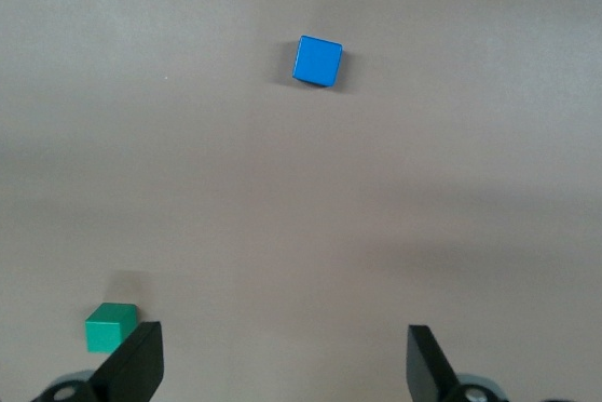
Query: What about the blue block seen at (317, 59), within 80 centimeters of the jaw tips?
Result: Yes
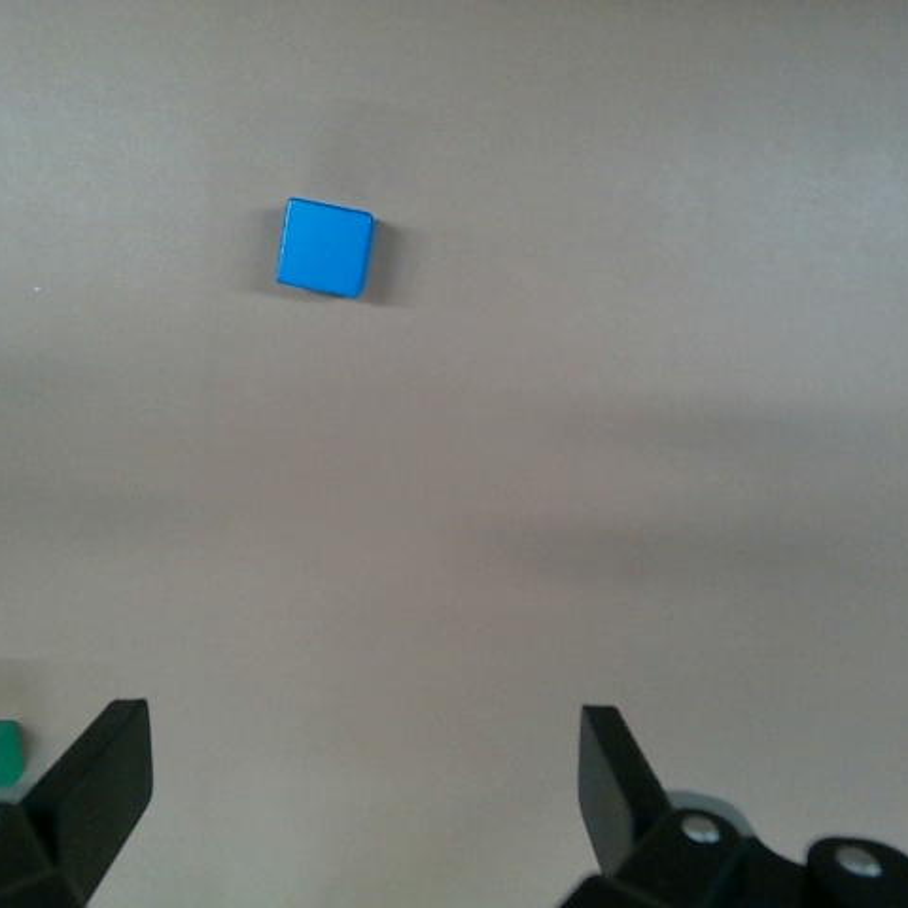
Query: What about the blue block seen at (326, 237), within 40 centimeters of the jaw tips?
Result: Yes
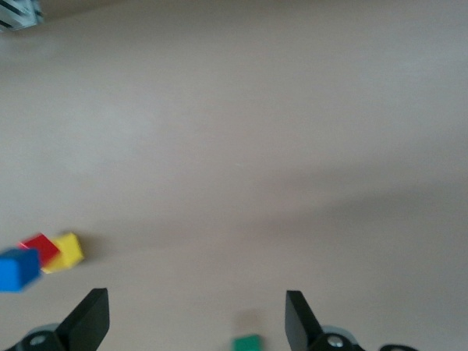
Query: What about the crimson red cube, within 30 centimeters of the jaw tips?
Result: No
